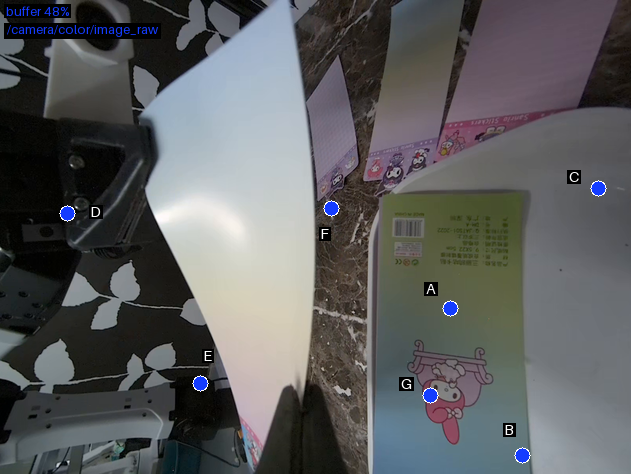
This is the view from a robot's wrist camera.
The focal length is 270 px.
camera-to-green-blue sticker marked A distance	196 mm.
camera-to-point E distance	456 mm.
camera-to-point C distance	175 mm.
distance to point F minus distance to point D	267 mm.
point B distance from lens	172 mm.
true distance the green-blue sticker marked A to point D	242 mm.
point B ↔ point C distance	160 mm.
